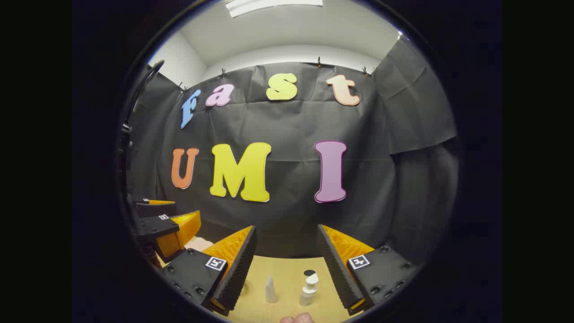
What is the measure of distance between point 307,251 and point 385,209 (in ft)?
1.664

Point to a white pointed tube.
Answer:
(271, 289)

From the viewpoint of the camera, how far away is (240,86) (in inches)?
30.94

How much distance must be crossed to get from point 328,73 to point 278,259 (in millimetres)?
1359

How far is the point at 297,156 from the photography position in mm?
701

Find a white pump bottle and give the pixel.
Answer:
[308, 289]

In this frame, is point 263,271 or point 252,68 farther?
point 252,68

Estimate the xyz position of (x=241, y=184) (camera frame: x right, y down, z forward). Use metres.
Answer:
(-0.217, 0.052, 0.735)

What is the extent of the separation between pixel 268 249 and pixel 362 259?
0.772 m

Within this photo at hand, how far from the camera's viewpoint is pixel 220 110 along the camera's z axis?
30.97 inches

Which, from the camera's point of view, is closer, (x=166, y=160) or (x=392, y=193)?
(x=392, y=193)

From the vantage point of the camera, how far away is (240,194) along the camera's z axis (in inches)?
28.77

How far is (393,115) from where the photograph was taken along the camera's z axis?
2.143 feet

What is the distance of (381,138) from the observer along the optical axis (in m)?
0.696

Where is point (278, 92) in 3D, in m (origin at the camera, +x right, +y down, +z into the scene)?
(-0.036, -0.554, 0.751)

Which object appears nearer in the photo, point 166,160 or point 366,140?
point 366,140

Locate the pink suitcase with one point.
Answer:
[199,244]

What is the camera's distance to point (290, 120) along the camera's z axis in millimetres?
728

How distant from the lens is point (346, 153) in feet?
2.232

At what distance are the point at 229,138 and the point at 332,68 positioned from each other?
88.3 cm
